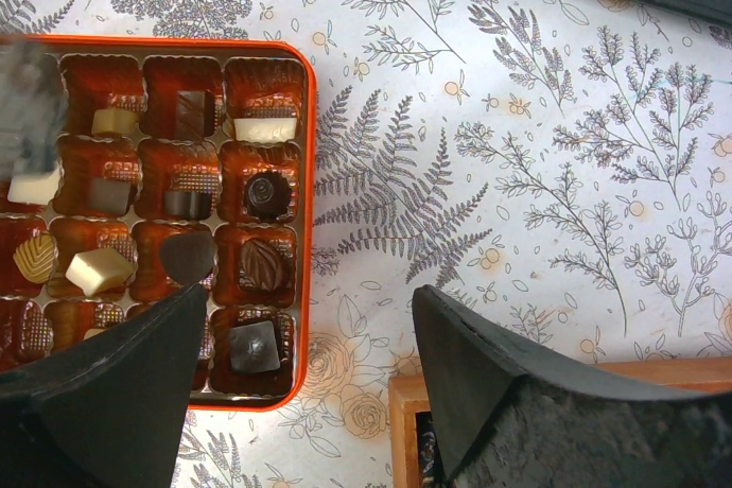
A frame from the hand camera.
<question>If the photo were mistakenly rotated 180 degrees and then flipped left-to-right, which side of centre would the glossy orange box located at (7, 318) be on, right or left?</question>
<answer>left</answer>
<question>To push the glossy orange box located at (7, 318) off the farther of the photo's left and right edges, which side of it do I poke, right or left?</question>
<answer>left</answer>
